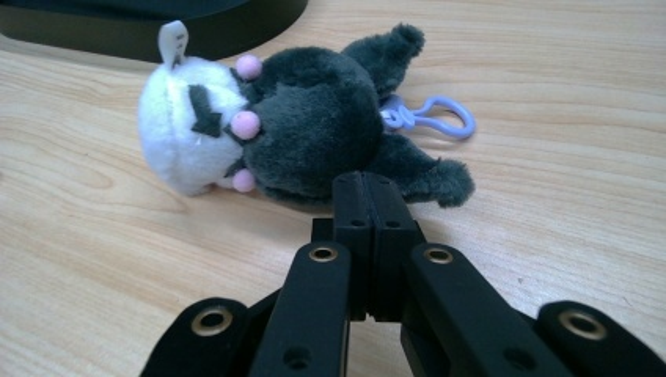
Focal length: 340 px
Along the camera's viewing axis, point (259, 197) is 15.9 cm out.
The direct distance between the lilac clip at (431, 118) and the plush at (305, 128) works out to 7.5 cm.
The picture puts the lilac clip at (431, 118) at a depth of 16.9 cm.
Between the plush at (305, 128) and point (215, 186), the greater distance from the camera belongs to point (215, 186).
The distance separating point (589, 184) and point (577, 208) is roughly 1.5 cm.
